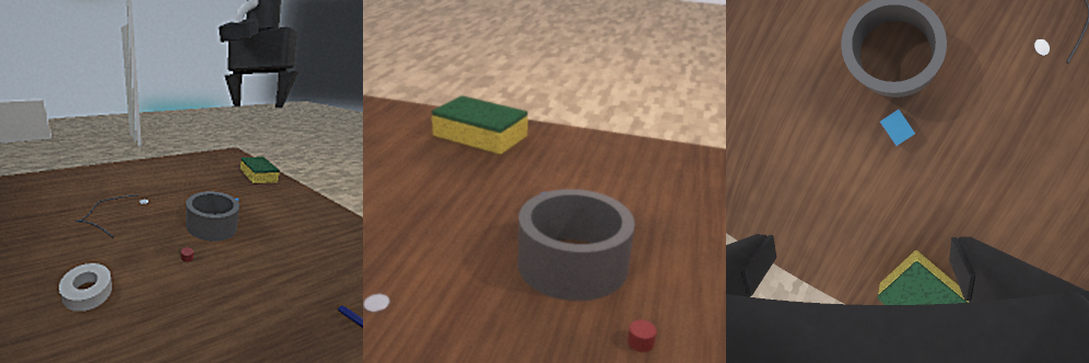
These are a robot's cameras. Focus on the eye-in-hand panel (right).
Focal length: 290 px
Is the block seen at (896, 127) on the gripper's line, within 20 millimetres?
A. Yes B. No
B
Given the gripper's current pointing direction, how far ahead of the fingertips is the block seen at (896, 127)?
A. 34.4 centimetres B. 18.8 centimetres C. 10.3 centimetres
B
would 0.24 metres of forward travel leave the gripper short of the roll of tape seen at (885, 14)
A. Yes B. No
B
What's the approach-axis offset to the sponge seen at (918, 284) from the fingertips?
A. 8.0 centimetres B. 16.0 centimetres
B
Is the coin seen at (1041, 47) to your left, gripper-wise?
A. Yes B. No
B
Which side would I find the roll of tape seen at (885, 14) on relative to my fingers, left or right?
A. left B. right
B
